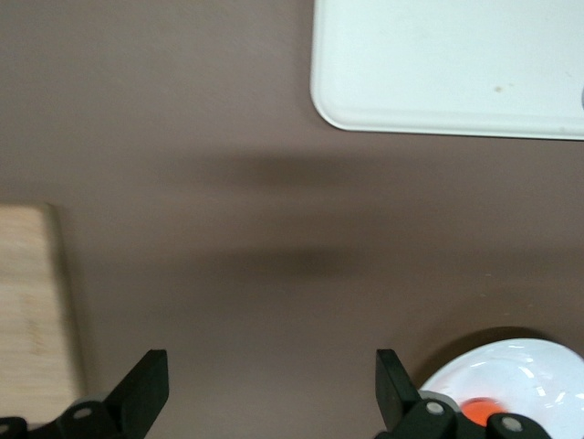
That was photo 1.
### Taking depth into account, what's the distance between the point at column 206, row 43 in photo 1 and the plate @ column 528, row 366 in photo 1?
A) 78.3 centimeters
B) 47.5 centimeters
B) 47.5 centimeters

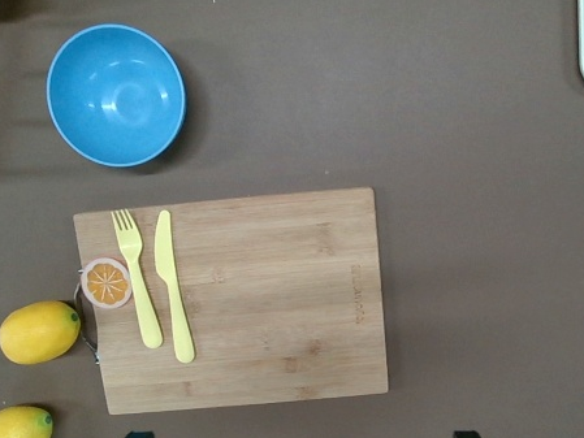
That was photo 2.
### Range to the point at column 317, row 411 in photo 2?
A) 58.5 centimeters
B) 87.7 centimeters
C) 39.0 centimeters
A) 58.5 centimeters

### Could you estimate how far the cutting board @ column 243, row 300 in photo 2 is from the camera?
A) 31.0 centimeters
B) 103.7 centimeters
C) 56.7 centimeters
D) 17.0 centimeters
C) 56.7 centimeters

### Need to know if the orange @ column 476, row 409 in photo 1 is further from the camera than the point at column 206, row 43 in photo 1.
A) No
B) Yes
B) Yes

